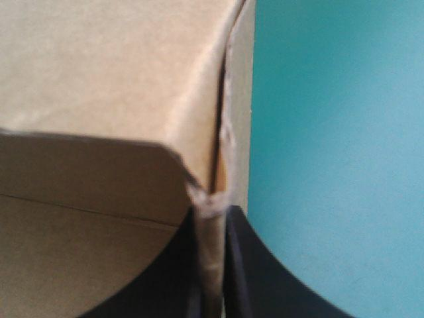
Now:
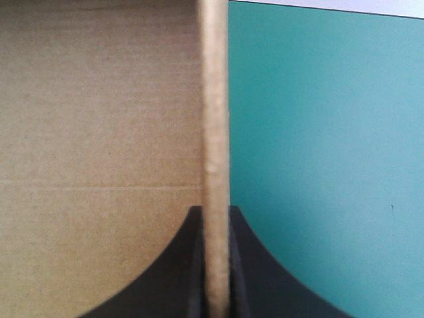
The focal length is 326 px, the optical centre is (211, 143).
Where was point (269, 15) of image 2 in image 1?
out of view
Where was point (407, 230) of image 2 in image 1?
out of view
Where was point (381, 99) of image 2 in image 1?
out of view
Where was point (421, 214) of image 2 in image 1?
out of view
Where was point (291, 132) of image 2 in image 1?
[382, 91]
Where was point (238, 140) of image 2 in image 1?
[306, 89]
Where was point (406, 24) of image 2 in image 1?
out of view
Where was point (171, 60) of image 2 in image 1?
out of view
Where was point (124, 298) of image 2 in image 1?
on the gripper
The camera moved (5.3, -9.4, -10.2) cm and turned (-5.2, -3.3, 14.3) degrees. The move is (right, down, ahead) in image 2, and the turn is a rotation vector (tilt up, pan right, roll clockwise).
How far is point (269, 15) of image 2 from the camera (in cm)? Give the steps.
Same point in image 1: out of view, so can't triangulate
Depth by eye ~ 43.8 cm
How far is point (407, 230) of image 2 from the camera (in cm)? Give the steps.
Same point in image 1: out of view, so can't triangulate
Depth by eye ~ 29.6 cm
